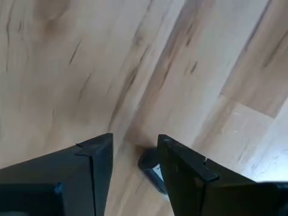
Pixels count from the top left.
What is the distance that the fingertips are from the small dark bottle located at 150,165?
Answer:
24 mm
